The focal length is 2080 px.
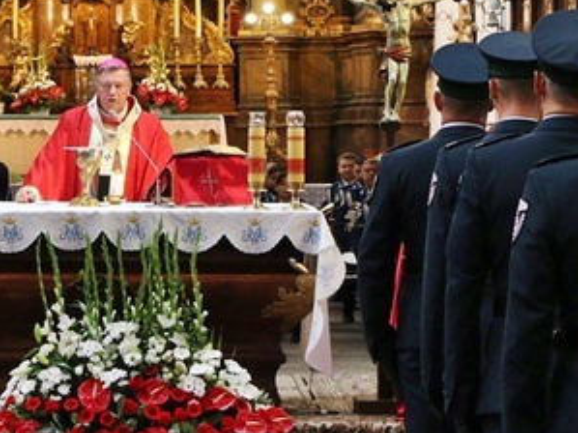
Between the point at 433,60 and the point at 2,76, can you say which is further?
the point at 2,76

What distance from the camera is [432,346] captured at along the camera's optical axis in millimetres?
6163

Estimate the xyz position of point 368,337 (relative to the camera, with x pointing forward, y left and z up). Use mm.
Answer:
(7146, -271, -414)

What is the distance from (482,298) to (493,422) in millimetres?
352

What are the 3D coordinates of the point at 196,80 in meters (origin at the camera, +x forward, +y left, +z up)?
(22.48, 1.00, 1.47)

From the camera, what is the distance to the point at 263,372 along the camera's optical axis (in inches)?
451

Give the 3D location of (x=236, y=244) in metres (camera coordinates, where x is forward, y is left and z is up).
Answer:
(11.24, 0.28, -0.15)

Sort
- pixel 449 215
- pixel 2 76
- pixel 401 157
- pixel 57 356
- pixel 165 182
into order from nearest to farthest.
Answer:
pixel 449 215, pixel 401 157, pixel 57 356, pixel 165 182, pixel 2 76

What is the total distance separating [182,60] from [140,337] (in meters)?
12.4

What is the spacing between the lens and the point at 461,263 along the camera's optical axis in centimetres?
559

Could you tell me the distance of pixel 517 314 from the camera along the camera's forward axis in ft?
15.9

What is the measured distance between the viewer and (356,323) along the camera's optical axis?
18622 millimetres

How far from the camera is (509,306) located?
192 inches

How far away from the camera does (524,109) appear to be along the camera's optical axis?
604cm

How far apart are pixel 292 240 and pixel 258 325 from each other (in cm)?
53

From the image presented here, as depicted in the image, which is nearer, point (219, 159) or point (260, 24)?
point (219, 159)

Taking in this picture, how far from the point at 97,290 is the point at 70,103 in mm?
10330

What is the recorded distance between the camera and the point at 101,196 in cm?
1219

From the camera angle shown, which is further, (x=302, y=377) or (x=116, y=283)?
(x=302, y=377)

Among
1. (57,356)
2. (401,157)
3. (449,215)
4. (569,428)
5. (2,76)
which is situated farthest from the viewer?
(2,76)

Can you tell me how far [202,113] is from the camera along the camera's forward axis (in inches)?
867

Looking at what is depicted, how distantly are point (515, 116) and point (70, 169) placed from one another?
665 cm

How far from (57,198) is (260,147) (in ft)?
4.76
